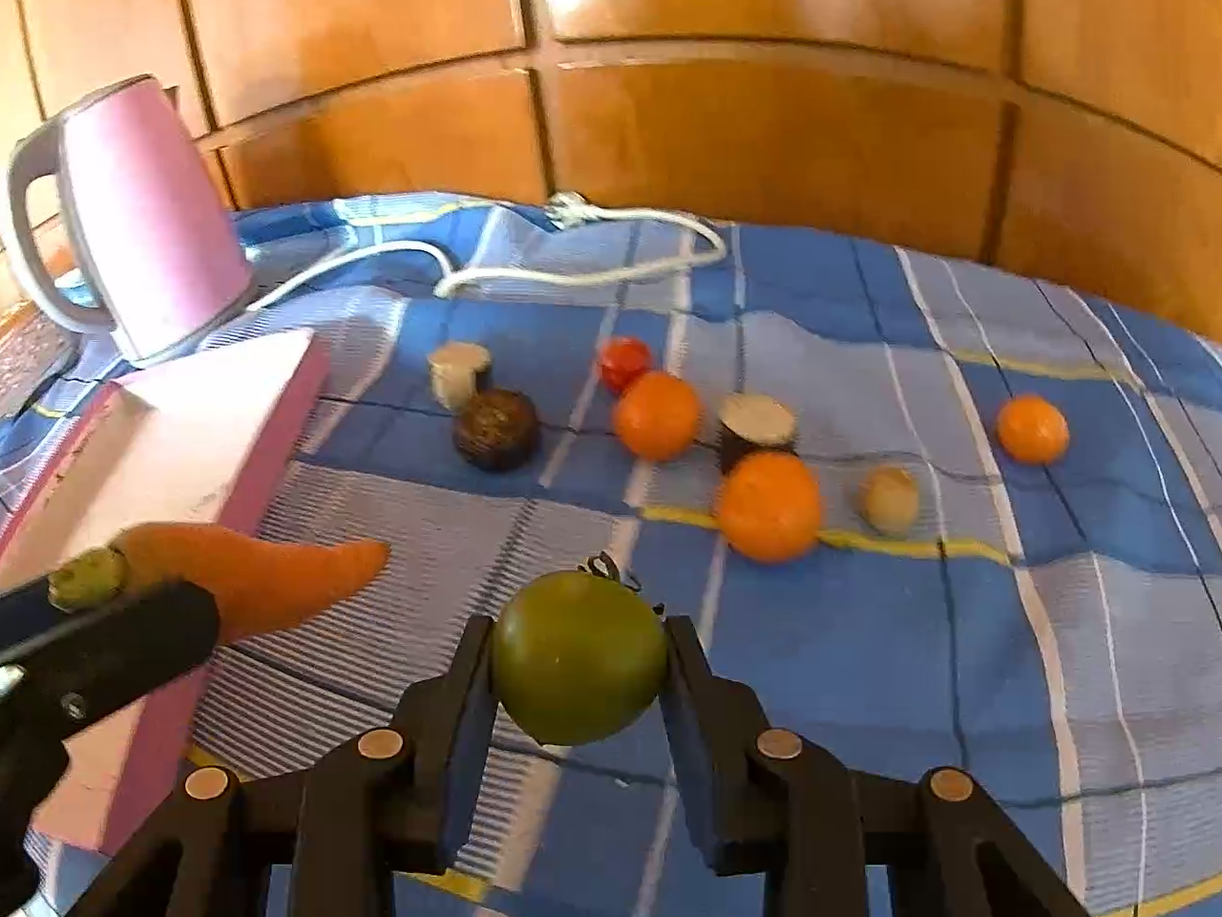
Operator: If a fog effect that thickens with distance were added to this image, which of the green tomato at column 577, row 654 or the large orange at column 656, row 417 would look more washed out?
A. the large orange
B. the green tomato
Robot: A
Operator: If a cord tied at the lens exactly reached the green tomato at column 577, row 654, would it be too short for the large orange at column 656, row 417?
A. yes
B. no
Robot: A
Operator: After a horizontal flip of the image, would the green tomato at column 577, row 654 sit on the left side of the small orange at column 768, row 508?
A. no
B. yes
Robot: A
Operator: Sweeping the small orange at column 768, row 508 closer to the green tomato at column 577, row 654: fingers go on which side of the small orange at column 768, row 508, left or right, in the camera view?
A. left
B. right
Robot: B
